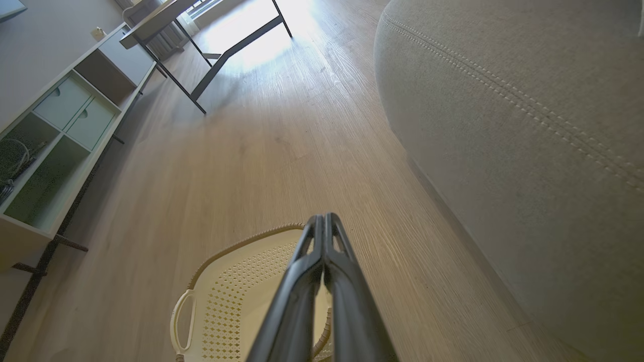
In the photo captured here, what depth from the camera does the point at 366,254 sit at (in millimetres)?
533

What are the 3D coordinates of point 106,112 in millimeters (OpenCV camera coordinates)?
(-1325, -414, 1484)

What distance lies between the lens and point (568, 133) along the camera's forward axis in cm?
15.8

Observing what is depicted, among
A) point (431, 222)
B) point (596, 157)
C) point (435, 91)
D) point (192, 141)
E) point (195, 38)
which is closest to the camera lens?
point (596, 157)

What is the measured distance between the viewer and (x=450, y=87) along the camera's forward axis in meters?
0.258

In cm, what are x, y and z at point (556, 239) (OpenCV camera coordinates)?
(17.6, 4.5, 18.1)

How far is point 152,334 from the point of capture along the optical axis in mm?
659

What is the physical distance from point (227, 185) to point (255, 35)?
1.004m

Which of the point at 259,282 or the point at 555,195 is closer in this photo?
the point at 555,195

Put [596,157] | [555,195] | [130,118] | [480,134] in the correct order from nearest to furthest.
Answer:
[596,157] → [555,195] → [480,134] → [130,118]

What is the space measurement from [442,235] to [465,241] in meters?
0.041

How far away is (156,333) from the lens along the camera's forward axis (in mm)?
653

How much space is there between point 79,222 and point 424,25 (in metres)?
1.815

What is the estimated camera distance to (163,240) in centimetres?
88.1

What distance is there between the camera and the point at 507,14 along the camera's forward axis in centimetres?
22.0

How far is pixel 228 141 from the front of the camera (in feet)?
3.587

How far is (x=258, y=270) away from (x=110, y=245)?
36.98 inches

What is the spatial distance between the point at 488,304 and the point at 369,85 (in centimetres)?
73.4

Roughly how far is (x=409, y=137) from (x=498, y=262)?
22.3 cm

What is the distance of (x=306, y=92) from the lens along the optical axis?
1045mm

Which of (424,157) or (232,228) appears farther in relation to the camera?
(232,228)

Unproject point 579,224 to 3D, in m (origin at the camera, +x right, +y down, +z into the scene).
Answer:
(0.171, 0.030, 0.158)

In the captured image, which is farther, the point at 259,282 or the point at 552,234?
the point at 259,282
